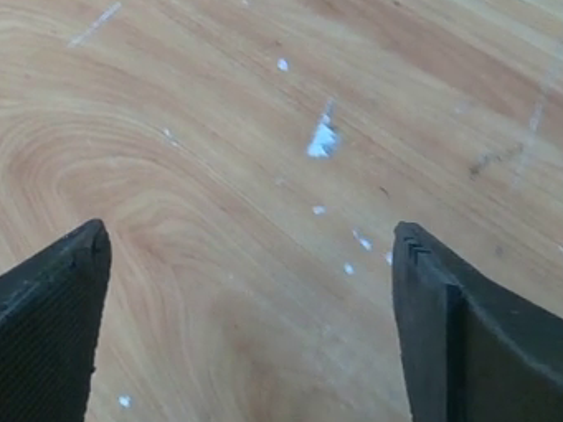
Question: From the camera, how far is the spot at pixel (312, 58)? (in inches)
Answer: 8.1

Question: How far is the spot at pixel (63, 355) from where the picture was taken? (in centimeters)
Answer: 11.9

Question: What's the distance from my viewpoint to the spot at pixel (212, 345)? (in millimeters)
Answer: 185

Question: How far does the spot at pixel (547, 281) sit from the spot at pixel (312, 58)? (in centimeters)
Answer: 9.0

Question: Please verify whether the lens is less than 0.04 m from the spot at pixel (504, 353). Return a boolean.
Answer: False

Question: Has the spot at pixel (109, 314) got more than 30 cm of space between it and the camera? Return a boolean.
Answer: False

